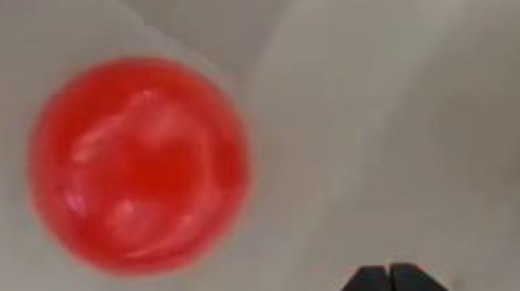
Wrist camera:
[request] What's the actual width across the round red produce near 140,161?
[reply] 51 millimeters
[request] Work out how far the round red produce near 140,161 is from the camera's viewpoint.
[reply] 156 millimeters
